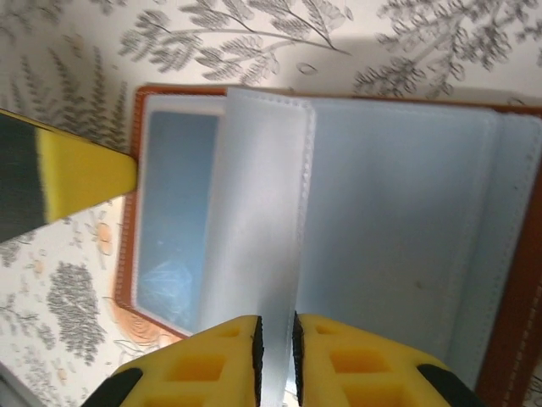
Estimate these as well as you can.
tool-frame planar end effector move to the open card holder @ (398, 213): 3 centimetres right, then 3 centimetres up
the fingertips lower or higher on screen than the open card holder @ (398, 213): lower
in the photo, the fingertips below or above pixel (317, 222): below
